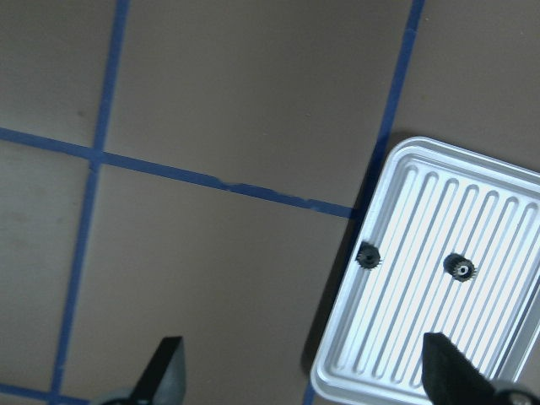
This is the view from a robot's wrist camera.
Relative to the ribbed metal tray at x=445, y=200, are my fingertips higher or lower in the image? In the image, the fingertips appear lower than the ribbed metal tray at x=445, y=200.
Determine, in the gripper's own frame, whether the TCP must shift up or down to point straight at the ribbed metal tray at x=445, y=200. In gripper coordinates, the vertical direction toward the ribbed metal tray at x=445, y=200 is up.
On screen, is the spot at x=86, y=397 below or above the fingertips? In the photo, the spot at x=86, y=397 is below the fingertips.
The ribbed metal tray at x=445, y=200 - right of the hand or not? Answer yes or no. Yes.
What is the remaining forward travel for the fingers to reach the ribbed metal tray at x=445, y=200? Depth-wise, along the approach, the ribbed metal tray at x=445, y=200 lies in front of the fingers by 8.0 in.
